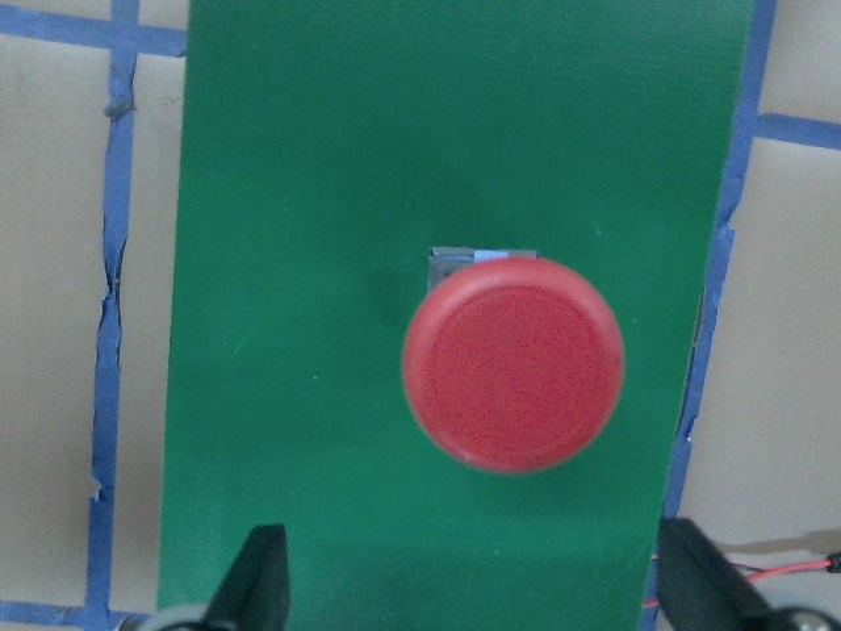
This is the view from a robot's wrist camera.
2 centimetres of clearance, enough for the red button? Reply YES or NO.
NO
